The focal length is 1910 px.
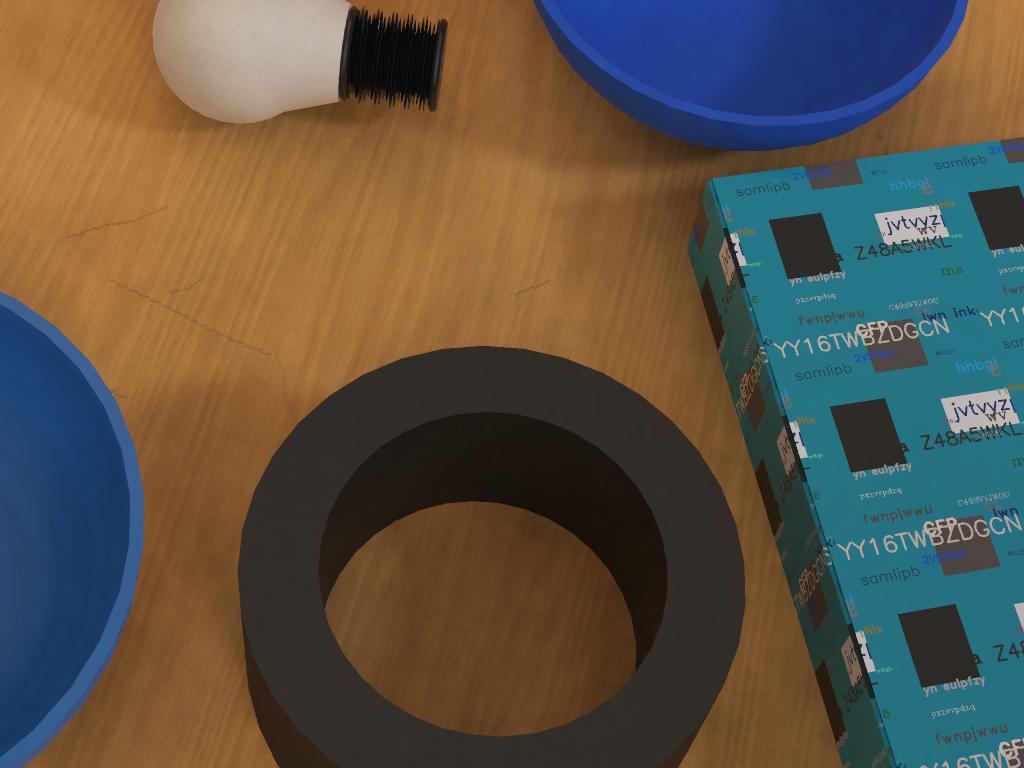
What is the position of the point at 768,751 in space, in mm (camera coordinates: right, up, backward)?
(60, -87, -451)

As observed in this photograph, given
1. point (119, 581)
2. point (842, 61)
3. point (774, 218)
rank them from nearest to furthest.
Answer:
point (119, 581), point (774, 218), point (842, 61)

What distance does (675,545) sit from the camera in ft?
1.382

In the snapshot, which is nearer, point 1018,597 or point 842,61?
point 1018,597

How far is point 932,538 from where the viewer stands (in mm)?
444

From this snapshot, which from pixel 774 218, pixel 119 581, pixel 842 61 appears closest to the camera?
pixel 119 581

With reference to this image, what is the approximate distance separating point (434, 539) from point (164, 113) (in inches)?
5.73

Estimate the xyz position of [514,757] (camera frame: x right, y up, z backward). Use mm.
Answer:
(1, -77, -395)

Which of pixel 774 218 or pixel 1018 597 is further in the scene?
pixel 774 218

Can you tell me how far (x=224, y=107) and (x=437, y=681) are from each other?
0.160 meters

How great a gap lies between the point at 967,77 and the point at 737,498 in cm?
15.6

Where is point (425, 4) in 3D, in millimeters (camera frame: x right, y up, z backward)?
(-25, 109, -549)

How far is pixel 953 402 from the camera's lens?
462mm

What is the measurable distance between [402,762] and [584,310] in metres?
0.154

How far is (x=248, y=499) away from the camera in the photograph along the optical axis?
47.0 centimetres

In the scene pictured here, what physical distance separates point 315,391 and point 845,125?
153 millimetres

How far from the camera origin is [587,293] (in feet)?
1.663

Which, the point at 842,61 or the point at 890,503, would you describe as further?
the point at 842,61

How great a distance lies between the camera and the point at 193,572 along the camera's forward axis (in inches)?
18.10

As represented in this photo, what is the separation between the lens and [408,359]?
17.24 inches

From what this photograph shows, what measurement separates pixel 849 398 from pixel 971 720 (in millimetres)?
82

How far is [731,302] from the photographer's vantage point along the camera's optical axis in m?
0.484

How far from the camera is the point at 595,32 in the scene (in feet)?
1.769
